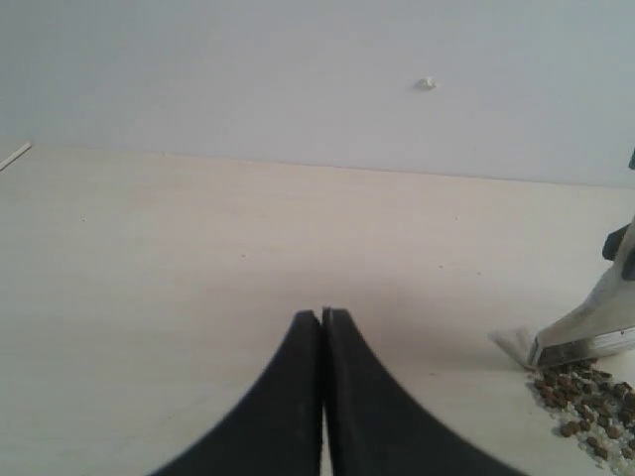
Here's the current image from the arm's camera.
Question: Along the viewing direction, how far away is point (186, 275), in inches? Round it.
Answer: 18 inches

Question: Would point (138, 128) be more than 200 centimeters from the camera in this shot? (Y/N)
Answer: N

